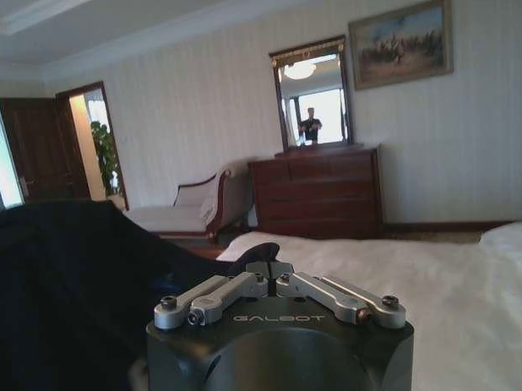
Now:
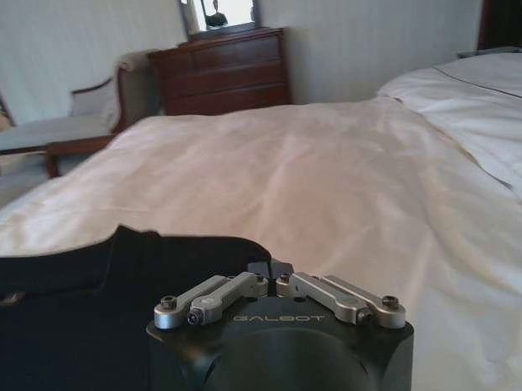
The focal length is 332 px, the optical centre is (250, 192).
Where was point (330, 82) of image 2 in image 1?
[424, 198]
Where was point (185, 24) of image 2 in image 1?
[283, 136]
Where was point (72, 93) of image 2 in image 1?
[178, 186]
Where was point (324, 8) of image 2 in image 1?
[419, 129]
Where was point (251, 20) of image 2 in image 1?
[344, 137]
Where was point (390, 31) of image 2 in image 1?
[492, 154]
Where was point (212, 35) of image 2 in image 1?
[307, 149]
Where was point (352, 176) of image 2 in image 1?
[463, 374]
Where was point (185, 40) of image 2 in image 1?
[281, 150]
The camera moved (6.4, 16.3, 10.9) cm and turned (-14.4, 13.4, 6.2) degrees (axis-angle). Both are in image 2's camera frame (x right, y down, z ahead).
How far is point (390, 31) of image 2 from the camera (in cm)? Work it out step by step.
In image 1: (492, 154)
Lens distortion: small
Corrected for the turn = (492, 154) rotated by (14.4, -13.4, -6.2) degrees = (391, 55)
Parallax in y = 55 − 31 = 24 px
Pixels from centre = 55 − 192 = -137 px
Depth = (focal length × move down − pixels from centre × move ahead) ÷ parallax = (332 × 16.3 − (-137) × 10.9) ÷ 24 = (5411.6 − (-1493.3)) ÷ 24 = 6904.9 ÷ 24 = 287.7 cm
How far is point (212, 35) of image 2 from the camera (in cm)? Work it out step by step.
In image 1: (307, 149)
Lens distortion: small
Corrected for the turn = (307, 149) rotated by (14.4, -13.4, -6.2) degrees = (220, 58)
Parallax in y = 58 − 35 = 23 px
Pixels from centre = 58 − 192 = -134 px
Depth = (focal length × move down − pixels from centre × move ahead) ÷ parallax = (332 × 16.3 − (-134) × 10.9) ÷ 23 = (5411.6 − (-1460.6)) ÷ 23 = 6872.2 ÷ 23 = 298.8 cm
